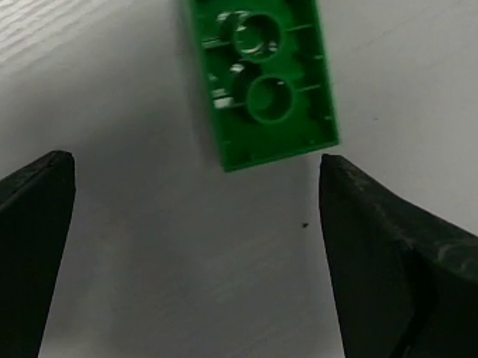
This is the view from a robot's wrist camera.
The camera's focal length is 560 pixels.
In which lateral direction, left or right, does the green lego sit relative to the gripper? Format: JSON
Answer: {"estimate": "right"}
